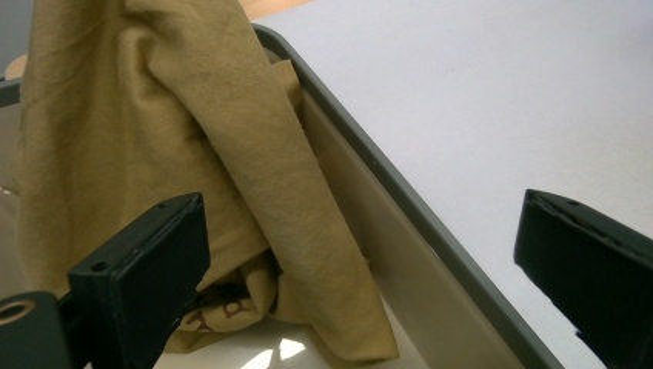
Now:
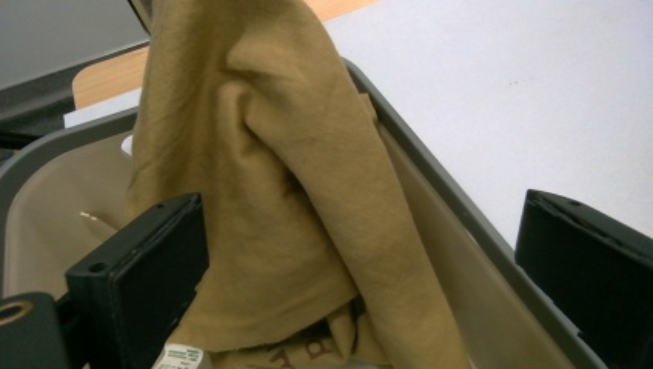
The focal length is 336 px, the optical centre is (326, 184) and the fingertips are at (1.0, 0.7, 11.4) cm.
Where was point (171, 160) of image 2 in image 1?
[64, 101]
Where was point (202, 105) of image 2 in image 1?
[104, 51]
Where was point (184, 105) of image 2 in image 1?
[77, 43]
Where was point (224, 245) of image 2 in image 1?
[131, 197]
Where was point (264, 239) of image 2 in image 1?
[166, 183]
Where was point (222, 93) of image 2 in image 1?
[122, 37]
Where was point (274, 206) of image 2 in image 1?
[176, 149]
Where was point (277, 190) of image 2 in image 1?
[180, 134]
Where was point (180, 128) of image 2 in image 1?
[75, 68]
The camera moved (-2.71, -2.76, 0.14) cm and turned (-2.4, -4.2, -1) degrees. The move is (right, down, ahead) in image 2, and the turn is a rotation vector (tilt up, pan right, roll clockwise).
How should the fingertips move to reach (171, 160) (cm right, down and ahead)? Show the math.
In image 1: (64, 101)
Lens distortion: small
Corrected for the turn = (64, 101) rotated by (2.4, 4.2, 1) degrees = (100, 86)
Disparity in y = 86 - 160 = -74 px
Pixels from centre = 86 - 184 = -98 px
Depth = (focal length * move down - pixels from centre * move ahead) / disparity = (336 * (-2.76) - (-98) * 0.14) / (-74) = (-927.36 - (-13.72)) / (-74) = -913.64 / (-74) = 12.3 cm
Right of the camera = (x - centre x) * depth / focal length = (171 - 326) * 12.3 / 336 = -5.7 cm
Down from the camera = (y - centre y) * depth / focal length = (160 - 184) * 12.3 / 336 = -0.9 cm
From the fingertips = (right, down, depth) - fingertips = (-5.7, -0.9, 12.3) - (1.0, 0.7, 11.4) = (-6.7, -1.6, 0.9) cm
Between the fingers? no
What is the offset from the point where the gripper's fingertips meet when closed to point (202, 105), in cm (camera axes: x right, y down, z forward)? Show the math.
In image 1: (104, 51)
Lens distortion: small
Corrected for the turn = (104, 51) rotated by (2.4, 4.2, 1) degrees = (137, 37)
Disparity in y = 37 - 105 = -68 px
Pixels from centre = 37 - 184 = -147 px
Depth = (focal length * move down - pixels from centre * move ahead) / disparity = (336 * (-2.76) - (-147) * 0.14) / (-68) = (-927.36 - (-20.58)) / (-68) = -906.78 / (-68) = 13.3 cm
Right of the camera = (x - centre x) * depth / focal length = (202 - 326) * 13.3 / 336 = -4.9 cm
Down from the camera = (y - centre y) * depth / focal length = (105 - 184) * 13.3 / 336 = -3.1 cm
From the fingertips = (right, down, depth) - fingertips = (-4.9, -3.1, 13.3) - (1.0, 0.7, 11.4) = (-5.9, -3.8, 1.9) cm
Between the fingers? no
